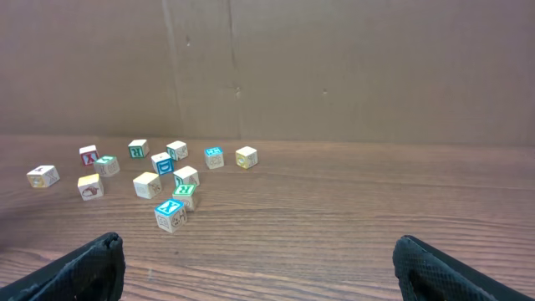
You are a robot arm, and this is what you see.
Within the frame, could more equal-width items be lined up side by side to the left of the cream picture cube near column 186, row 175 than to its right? no
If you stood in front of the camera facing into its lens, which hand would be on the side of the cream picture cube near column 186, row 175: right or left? right
